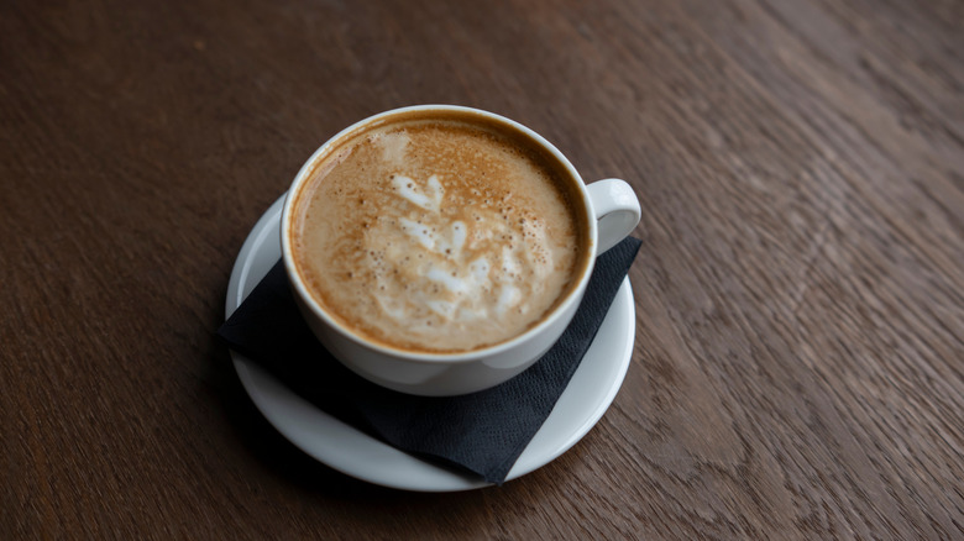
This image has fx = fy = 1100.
Query: For a two-finger grasp, how wide is the cup rim near x=427, y=353?
Result: ~10.3 cm
Query: Looking at the picture, what's the actual width of the white ceramic cup near x=478, y=362?
Result: ~9.8 cm
Query: width of the saucer near x=399, y=462?
Result: ~13.1 cm
